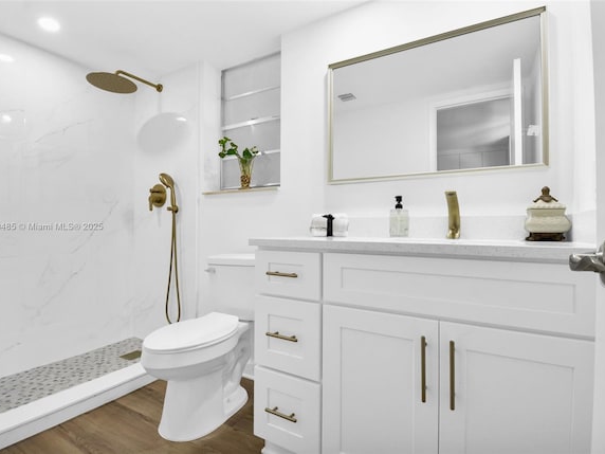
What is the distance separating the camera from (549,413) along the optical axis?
839 mm

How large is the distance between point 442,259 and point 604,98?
606 millimetres

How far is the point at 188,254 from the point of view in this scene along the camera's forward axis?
2.41 meters

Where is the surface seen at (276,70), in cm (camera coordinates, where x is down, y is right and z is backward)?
(-113, -19, -230)

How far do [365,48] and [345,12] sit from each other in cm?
27

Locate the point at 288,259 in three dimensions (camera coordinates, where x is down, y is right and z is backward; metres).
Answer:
(0.13, -0.06, -1.27)

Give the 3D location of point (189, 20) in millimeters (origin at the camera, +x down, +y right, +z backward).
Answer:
(-1264, -690, -1963)

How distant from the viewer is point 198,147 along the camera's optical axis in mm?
2403

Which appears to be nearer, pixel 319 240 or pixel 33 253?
pixel 319 240

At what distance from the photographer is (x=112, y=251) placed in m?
2.65

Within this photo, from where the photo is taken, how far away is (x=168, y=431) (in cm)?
148

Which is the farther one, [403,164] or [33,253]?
[33,253]

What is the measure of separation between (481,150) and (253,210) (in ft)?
4.50

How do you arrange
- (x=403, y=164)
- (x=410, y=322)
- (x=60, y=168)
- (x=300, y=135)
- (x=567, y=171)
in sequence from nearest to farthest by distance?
(x=410, y=322) < (x=567, y=171) < (x=403, y=164) < (x=300, y=135) < (x=60, y=168)

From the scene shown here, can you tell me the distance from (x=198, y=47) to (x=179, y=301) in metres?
1.83

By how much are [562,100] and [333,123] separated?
1038 mm

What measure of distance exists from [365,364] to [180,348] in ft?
2.55

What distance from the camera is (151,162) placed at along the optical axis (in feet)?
8.74

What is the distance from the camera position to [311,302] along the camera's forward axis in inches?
47.7

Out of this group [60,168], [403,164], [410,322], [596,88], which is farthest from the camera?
[60,168]

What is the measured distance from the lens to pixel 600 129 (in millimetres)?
467

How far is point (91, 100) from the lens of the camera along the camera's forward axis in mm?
2525

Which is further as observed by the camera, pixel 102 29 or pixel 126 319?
pixel 126 319
